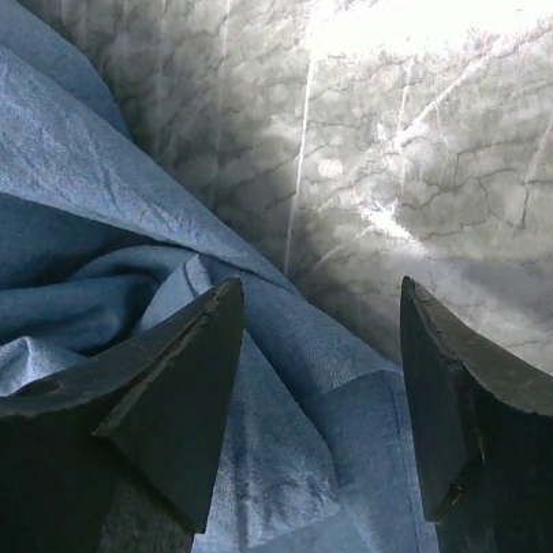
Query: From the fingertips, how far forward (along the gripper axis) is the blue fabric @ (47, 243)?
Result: Approx. 3.5 cm.
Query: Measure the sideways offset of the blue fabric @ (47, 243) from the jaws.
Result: Probably 9.9 cm left.
